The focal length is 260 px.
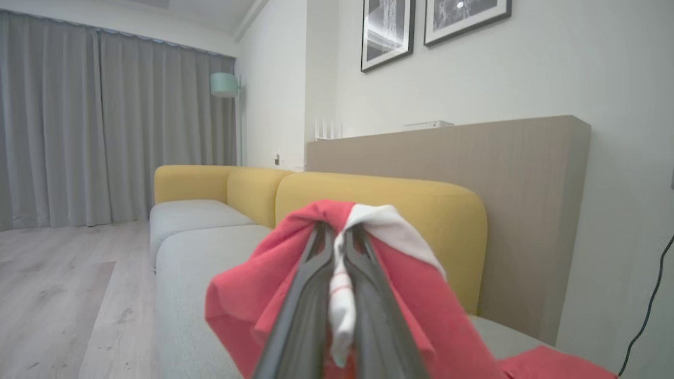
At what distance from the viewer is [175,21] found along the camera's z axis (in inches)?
109.47

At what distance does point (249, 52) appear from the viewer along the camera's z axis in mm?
2789

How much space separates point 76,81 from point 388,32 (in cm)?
301.9

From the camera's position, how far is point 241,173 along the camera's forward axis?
215.9cm

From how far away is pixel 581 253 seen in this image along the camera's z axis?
2.790ft

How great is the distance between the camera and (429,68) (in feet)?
4.310

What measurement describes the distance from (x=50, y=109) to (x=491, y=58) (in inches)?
143.32

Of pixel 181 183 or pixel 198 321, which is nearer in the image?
pixel 198 321

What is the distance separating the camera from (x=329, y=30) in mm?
1861

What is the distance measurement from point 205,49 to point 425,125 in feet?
10.106

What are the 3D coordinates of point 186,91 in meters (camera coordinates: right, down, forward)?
(-1.771, -1.284, 2.984)

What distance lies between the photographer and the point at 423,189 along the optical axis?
0.775 metres

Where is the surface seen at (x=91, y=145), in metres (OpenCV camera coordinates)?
(-2.502, -0.564, 2.529)

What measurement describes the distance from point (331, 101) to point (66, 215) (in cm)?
288.3

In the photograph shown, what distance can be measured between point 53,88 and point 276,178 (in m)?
2.603

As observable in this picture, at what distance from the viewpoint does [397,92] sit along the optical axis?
149.2cm

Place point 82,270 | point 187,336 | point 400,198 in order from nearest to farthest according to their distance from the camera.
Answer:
point 187,336, point 400,198, point 82,270

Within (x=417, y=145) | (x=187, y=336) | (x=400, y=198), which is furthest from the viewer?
(x=417, y=145)

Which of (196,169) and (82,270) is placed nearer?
(82,270)

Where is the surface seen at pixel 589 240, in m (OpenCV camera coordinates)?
(0.850, 0.133, 0.831)

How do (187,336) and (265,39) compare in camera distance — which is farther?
(265,39)

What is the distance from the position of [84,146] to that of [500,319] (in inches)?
141.95

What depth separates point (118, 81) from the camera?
102.62 inches
